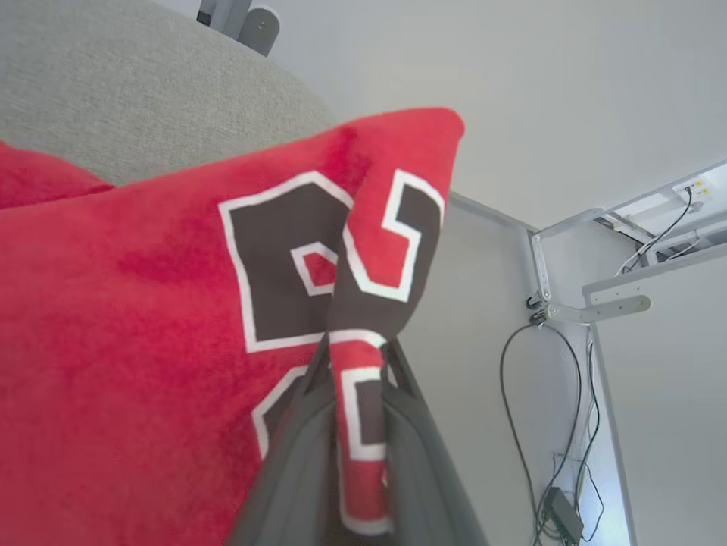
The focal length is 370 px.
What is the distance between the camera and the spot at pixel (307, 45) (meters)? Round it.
0.57 m.
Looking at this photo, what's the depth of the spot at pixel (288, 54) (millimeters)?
581 mm.
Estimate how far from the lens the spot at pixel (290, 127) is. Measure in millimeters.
311 mm.
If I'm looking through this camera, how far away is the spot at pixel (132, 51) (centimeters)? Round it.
24 cm.
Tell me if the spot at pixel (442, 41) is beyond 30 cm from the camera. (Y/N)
Y.
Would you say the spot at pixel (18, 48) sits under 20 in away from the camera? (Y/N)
Y.
